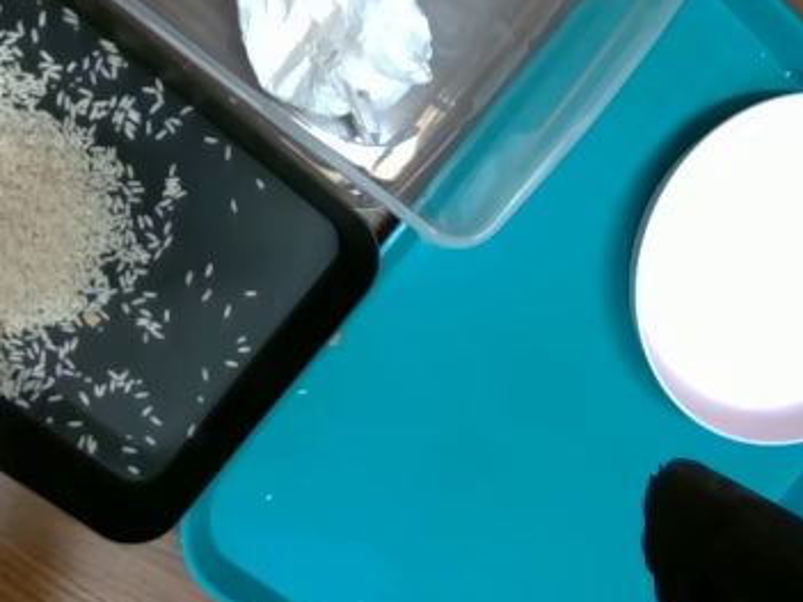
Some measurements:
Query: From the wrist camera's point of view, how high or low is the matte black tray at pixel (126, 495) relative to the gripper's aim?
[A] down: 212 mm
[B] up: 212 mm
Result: [A] down: 212 mm
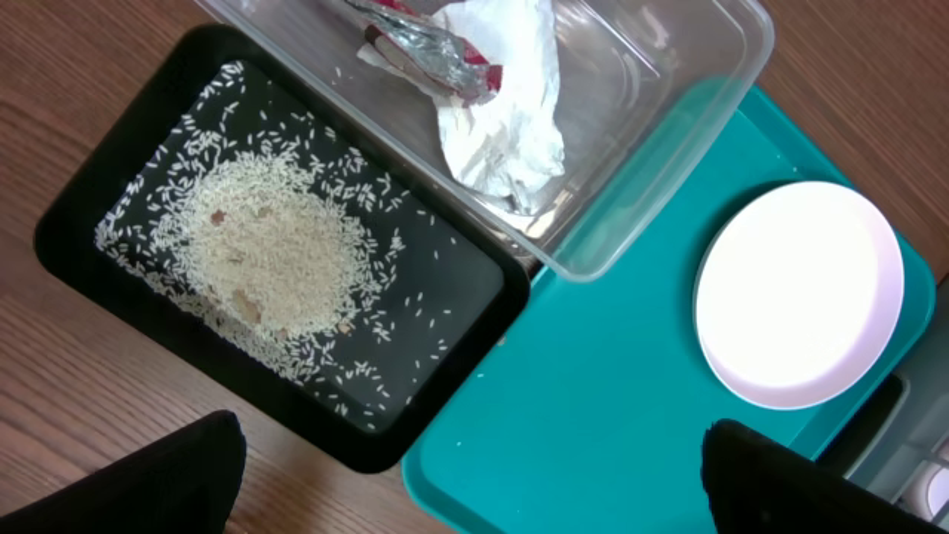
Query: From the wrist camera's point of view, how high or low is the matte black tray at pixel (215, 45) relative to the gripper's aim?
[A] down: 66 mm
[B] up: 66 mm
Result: [B] up: 66 mm
